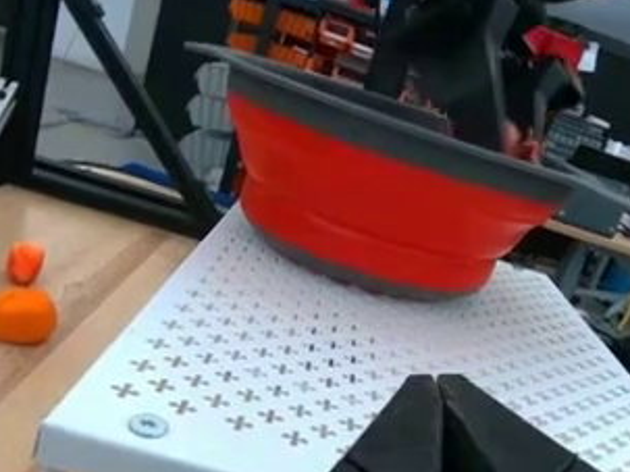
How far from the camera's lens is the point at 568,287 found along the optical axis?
2.55 metres

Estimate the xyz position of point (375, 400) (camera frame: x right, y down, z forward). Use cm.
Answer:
(2.0, 5.3, 21.5)

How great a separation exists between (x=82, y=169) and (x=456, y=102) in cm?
59.8

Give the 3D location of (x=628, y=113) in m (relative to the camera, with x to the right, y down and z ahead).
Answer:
(2.088, -0.813, 4.408)

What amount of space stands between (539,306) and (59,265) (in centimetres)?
40.3

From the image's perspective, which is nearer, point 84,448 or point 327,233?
point 84,448

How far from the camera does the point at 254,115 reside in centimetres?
29.7

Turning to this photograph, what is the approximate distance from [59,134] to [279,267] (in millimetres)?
3659

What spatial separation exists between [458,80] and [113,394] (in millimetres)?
228

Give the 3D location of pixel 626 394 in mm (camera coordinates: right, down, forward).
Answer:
(135, 68, 278)

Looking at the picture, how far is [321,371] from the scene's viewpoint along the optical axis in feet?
0.73

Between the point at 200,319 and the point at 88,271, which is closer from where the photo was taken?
the point at 200,319

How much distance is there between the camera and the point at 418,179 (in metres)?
0.27

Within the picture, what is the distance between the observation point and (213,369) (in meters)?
0.21

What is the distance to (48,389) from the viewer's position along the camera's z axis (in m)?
0.41

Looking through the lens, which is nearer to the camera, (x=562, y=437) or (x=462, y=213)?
(x=562, y=437)

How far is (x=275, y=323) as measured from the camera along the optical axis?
0.825 ft

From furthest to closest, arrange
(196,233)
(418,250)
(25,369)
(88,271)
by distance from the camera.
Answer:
(196,233) > (88,271) > (25,369) > (418,250)

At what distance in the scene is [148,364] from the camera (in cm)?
19.8

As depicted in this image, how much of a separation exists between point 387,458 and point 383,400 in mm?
147

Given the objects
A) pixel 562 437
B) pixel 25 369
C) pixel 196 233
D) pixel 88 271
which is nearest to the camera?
pixel 562 437

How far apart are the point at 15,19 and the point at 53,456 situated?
25.58 inches

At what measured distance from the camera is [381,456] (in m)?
0.07
